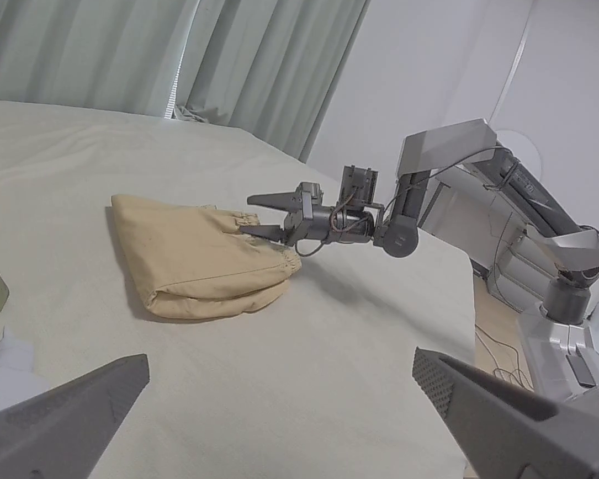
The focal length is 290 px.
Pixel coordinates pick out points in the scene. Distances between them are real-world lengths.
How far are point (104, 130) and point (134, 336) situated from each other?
787 mm

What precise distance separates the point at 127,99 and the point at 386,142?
183.5cm

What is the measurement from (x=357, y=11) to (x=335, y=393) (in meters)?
2.434

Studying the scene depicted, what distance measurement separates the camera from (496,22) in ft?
6.268

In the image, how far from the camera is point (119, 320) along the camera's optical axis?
0.269 meters

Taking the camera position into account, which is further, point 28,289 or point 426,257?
point 426,257

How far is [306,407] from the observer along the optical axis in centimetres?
28.4

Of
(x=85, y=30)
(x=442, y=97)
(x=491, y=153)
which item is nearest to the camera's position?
(x=491, y=153)

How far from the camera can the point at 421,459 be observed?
0.265m

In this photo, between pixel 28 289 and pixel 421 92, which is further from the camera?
pixel 421 92

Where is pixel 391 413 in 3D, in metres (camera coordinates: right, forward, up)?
(0.113, 0.315, -0.211)

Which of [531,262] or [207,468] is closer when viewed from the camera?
[207,468]

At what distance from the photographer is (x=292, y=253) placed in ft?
1.482

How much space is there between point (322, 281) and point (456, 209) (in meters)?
2.429

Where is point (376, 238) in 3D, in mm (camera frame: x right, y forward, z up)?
(122, 450, 1)

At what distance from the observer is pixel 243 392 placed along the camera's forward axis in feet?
0.887

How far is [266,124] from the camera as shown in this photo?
183.2 centimetres

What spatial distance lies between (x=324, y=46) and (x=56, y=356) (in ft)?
7.243

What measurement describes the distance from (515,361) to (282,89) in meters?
2.252

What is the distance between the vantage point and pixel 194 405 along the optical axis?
0.235 meters

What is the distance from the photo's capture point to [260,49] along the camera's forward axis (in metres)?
1.469

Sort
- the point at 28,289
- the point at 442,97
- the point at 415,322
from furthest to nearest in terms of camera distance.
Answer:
the point at 442,97
the point at 415,322
the point at 28,289

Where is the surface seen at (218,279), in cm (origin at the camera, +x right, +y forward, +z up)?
(-9.7, 33.6, -4.9)
